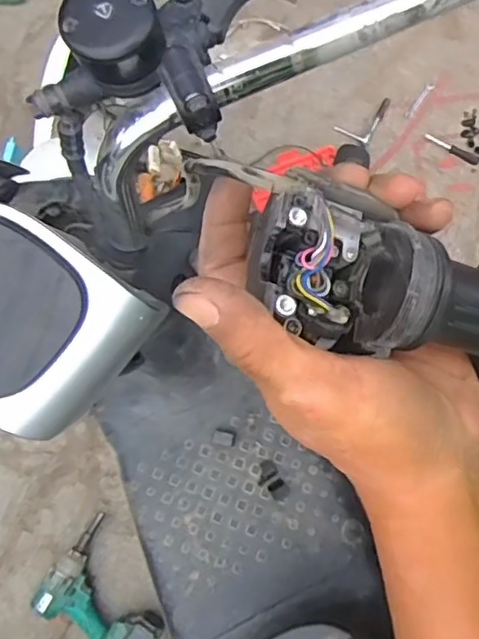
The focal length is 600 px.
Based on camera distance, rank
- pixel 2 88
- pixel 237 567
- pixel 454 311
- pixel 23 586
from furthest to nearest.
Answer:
1. pixel 2 88
2. pixel 23 586
3. pixel 237 567
4. pixel 454 311

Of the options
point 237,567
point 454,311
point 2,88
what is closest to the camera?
point 454,311

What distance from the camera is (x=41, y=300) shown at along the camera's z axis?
0.361 metres

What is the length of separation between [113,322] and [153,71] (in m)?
0.152

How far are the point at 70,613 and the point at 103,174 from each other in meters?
1.112

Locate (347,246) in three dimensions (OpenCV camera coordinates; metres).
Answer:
(0.043, -0.029, 0.237)

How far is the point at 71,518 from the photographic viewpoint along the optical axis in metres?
1.307

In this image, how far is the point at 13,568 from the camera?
1289 mm

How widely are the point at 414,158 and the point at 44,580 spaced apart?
3.873 ft

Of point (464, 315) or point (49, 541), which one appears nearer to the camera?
point (464, 315)

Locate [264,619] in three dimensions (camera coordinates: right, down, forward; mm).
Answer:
(38, 427, 910)

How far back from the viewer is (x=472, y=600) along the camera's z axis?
22.8 cm

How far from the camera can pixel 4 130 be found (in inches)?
57.12

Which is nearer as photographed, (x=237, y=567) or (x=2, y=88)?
(x=237, y=567)

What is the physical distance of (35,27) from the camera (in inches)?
60.25

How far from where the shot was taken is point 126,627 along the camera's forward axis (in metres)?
1.187

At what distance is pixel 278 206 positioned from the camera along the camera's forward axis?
222mm

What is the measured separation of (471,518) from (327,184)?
0.140m

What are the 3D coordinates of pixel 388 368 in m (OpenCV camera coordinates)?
(0.053, 0.017, 0.213)

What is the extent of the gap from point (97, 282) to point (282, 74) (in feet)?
0.534

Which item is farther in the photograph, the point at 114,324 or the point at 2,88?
the point at 2,88

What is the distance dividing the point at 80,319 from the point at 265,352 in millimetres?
203

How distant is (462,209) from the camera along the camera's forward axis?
134.2 cm
